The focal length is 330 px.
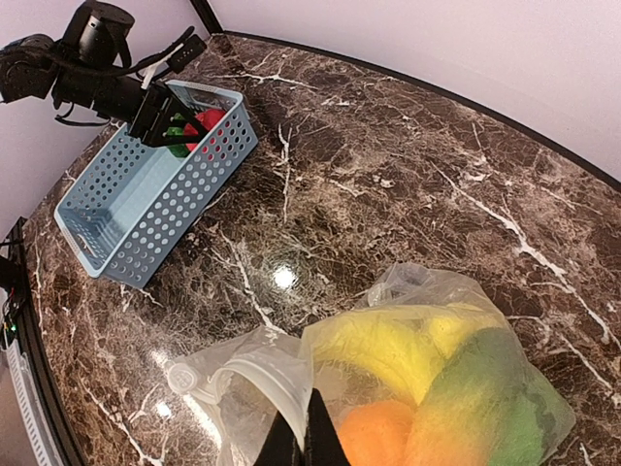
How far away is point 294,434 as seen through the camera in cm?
6.8

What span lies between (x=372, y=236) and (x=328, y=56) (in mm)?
361

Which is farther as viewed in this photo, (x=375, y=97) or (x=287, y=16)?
(x=287, y=16)

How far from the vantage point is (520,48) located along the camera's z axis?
0.285 m

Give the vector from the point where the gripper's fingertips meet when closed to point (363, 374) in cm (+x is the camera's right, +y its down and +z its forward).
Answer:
(4.4, 4.9, 12.9)

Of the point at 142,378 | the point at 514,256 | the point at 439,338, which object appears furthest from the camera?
the point at 142,378

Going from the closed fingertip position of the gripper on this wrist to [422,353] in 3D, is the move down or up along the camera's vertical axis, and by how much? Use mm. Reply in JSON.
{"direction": "down", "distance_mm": 32}

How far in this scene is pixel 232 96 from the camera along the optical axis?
0.401 meters

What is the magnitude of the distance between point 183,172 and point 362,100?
0.872ft

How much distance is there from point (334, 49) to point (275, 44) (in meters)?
0.139

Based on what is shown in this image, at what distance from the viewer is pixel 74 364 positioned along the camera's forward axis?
386 millimetres

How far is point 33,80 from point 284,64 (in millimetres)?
419

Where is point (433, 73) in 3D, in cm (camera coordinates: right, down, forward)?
(19.1, -23.3, 42.0)

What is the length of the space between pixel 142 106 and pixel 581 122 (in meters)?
0.525

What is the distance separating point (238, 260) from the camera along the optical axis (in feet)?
1.256

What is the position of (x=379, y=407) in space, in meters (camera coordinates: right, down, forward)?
(0.055, 0.121, 0.207)

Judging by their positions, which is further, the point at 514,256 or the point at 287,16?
the point at 287,16

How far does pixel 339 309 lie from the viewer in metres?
0.321

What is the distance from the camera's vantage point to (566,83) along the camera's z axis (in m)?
0.269

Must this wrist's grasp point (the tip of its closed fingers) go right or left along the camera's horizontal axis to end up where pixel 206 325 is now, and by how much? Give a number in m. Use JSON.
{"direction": "left", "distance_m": 0.108}

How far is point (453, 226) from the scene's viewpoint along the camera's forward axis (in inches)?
12.70

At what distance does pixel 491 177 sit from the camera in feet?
1.092

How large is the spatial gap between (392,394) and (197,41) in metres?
0.420

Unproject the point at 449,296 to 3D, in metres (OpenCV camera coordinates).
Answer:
(0.129, 0.055, 0.267)

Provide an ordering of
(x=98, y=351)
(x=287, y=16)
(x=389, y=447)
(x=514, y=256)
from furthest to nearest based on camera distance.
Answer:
(x=287, y=16) > (x=98, y=351) > (x=514, y=256) > (x=389, y=447)

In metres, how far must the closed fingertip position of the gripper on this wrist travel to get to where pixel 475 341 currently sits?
0.149

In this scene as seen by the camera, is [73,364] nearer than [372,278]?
No
